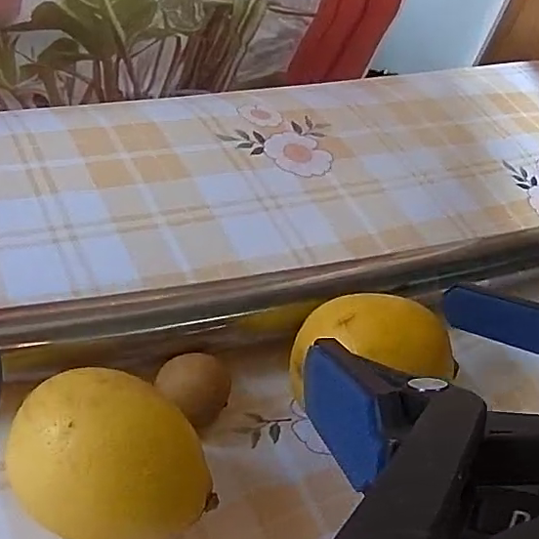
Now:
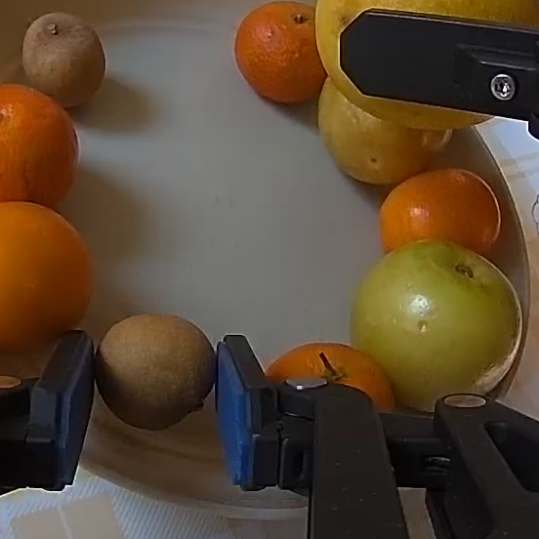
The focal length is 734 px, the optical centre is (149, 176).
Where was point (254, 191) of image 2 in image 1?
out of view
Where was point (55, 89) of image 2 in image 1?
out of view
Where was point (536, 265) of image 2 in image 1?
out of view
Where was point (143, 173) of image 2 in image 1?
out of view
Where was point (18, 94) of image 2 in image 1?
out of view
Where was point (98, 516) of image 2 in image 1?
out of view
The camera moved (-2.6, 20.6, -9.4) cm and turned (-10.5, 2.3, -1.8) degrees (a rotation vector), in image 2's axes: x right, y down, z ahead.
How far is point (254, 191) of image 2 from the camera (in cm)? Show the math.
Match in image 1: out of view, so can't triangulate
Estimated depth ≈ 23.1 cm
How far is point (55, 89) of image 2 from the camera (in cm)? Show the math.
Match in image 1: out of view, so can't triangulate
Estimated depth ≈ 21.8 cm
